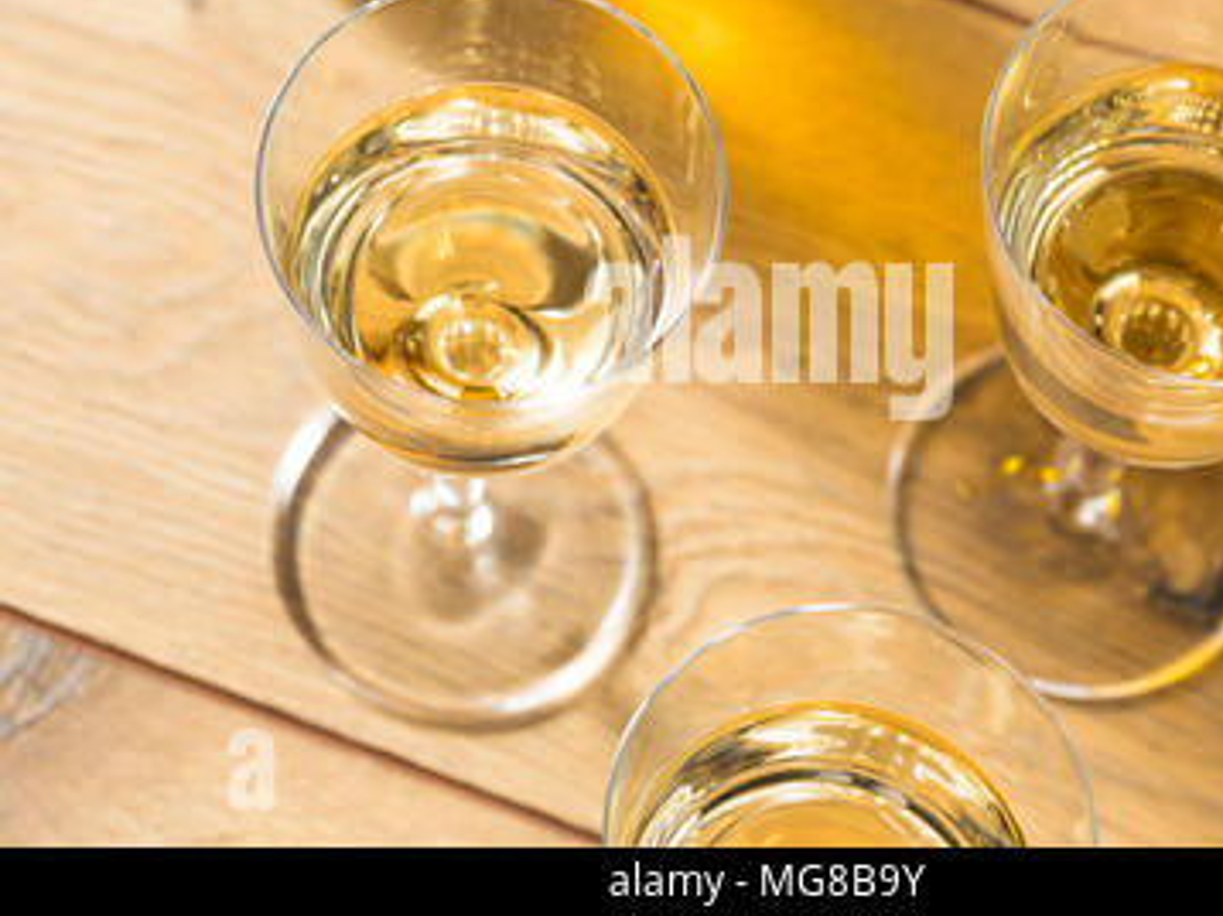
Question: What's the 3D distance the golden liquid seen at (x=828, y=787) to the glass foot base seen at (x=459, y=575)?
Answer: The golden liquid seen at (x=828, y=787) and the glass foot base seen at (x=459, y=575) are 0.073 meters apart.

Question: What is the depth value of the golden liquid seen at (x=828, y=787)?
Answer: The golden liquid seen at (x=828, y=787) lies at roughly 0.494 meters from the camera.

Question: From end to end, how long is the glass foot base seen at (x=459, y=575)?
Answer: The actual length of the glass foot base seen at (x=459, y=575) is close to 0.062 meters.

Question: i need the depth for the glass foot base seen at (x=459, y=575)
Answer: The glass foot base seen at (x=459, y=575) lies at roughly 0.516 meters from the camera.

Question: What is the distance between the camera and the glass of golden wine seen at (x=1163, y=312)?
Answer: The range from the camera to the glass of golden wine seen at (x=1163, y=312) is 0.510 meters.

